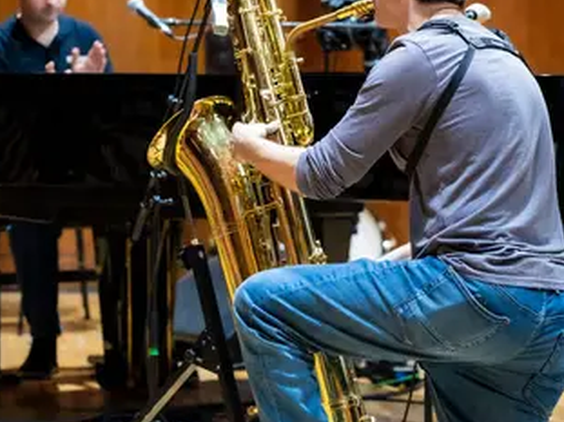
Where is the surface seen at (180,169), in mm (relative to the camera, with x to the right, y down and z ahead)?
(-251, -103, 4165)

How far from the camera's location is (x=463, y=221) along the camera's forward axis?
12.0 feet

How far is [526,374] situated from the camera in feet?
12.4

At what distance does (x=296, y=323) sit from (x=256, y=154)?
408 millimetres

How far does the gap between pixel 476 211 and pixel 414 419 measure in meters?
2.07

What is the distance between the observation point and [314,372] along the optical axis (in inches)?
152

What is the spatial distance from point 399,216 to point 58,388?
3.02 m

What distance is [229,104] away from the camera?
4.18 m

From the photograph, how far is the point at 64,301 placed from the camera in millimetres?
8366

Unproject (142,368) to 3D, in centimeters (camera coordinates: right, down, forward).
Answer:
(-49, 55, 586)

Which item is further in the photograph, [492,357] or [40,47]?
[40,47]

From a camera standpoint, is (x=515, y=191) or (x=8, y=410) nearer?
(x=515, y=191)

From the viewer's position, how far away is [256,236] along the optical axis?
4125 mm

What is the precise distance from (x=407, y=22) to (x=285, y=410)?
0.92 metres

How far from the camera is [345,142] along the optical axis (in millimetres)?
3675

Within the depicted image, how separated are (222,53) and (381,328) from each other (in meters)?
3.78

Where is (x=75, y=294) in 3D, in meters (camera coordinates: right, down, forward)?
(-1.06, 0.43, 8.59)

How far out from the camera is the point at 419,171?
3.74m

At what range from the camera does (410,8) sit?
3.78 metres

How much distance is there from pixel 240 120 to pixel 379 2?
0.71 metres

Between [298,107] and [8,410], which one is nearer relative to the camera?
[298,107]
